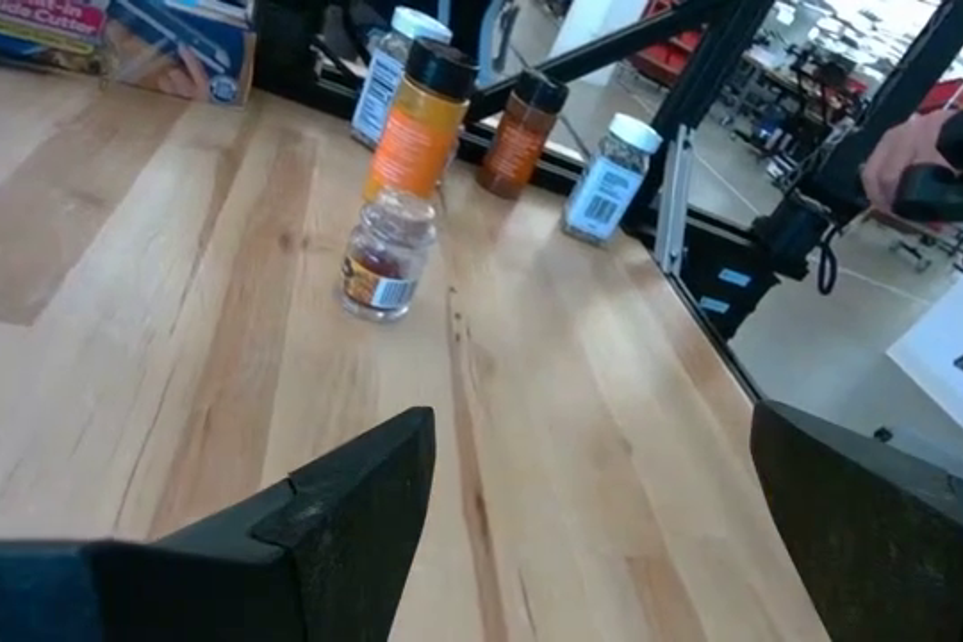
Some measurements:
- tool tip to the white-capped jar at column 607, row 188: 40.6 cm
- side shift to align with the brown jar at column 535, row 104: left by 1.0 cm
- the orange-filled bottle at column 436, row 88 side relative to gripper (left/right): left
- depth at the brown jar at column 535, row 104: 47.8 cm
- wrist-cam vertical offset from the gripper axis to the orange-filled bottle at column 436, row 88: up by 7.3 cm
- the orange-filled bottle at column 436, row 88 distance from lens: 36.2 cm
- wrist frame vert delta from the gripper axis to the brown jar at column 535, row 104: up by 6.5 cm
